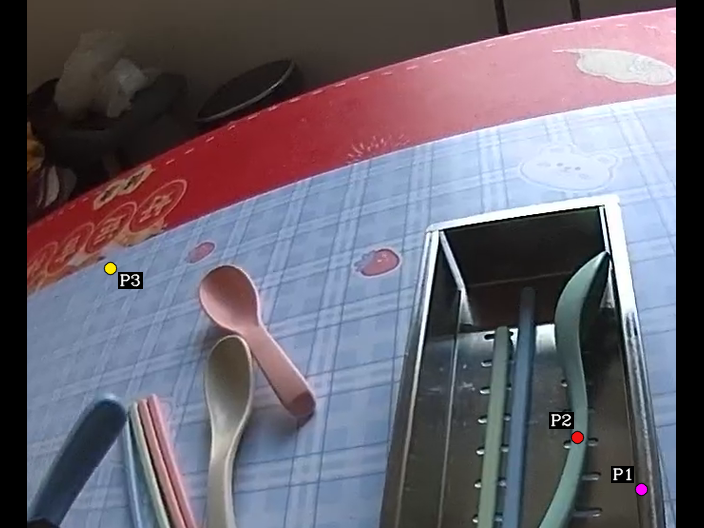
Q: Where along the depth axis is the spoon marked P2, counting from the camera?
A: Approx. 20.2 cm.
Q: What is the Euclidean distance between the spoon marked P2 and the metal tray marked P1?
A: Approx. 4.6 cm.
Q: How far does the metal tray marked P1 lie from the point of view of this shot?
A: Approx. 15.7 cm.
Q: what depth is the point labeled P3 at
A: Approx. 54.7 cm.
